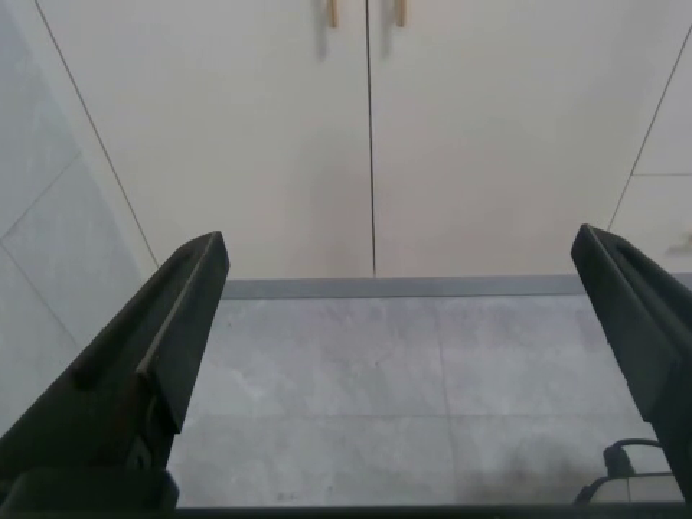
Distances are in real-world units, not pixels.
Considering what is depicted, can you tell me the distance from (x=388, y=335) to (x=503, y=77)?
20.48 inches

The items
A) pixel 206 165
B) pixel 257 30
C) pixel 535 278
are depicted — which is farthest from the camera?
pixel 535 278

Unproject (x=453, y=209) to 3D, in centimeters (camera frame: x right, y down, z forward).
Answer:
(17.9, -8.3, 77.3)

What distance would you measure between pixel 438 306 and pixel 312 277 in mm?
282

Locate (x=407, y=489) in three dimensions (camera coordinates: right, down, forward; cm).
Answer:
(9.3, 34.9, 69.9)

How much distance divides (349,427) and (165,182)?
499 millimetres

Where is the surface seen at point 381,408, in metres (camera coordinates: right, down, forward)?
(0.061, 0.259, 0.806)

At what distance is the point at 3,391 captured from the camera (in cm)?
56.0

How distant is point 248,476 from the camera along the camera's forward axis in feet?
2.395

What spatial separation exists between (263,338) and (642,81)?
768 mm

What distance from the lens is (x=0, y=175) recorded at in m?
0.565

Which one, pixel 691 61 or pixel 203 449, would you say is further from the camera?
pixel 203 449

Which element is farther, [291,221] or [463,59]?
[291,221]

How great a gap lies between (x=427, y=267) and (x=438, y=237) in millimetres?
76

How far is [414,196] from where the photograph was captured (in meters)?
0.757

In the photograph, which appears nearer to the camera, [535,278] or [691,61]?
[691,61]

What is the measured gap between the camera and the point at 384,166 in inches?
28.34

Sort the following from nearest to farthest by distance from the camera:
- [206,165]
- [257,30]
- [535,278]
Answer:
[257,30] < [206,165] < [535,278]

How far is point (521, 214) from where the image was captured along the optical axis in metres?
0.774

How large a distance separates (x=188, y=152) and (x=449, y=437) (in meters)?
0.610

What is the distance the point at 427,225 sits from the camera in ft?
2.624

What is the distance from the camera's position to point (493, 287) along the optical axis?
0.973 metres

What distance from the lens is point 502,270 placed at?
868 mm
